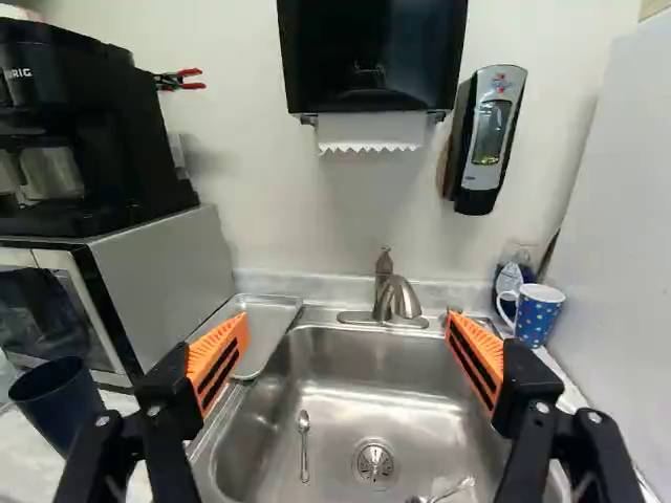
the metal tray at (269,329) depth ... 69.0 cm.
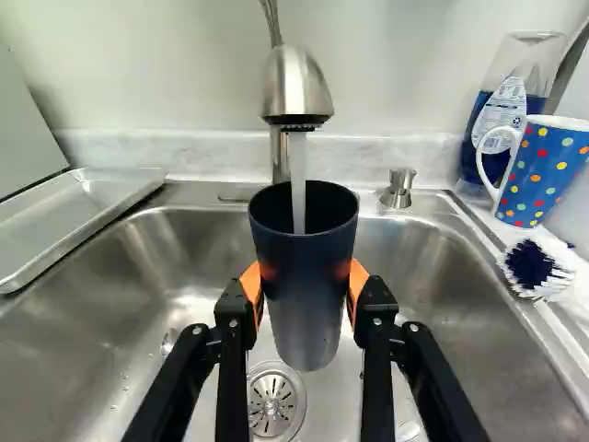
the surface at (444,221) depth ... 33.9 cm.
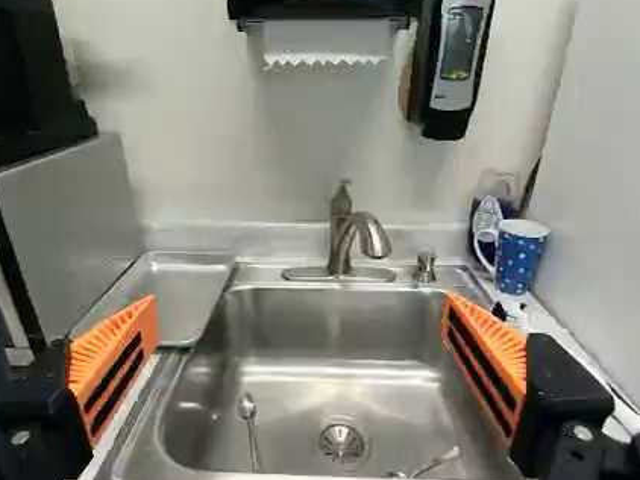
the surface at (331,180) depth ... 86.0 cm.
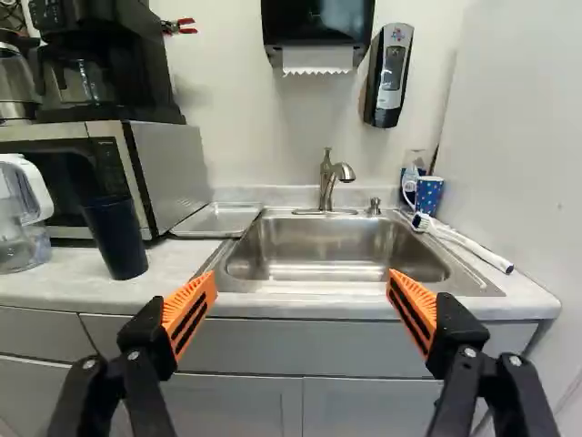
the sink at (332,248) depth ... 85.0 cm.
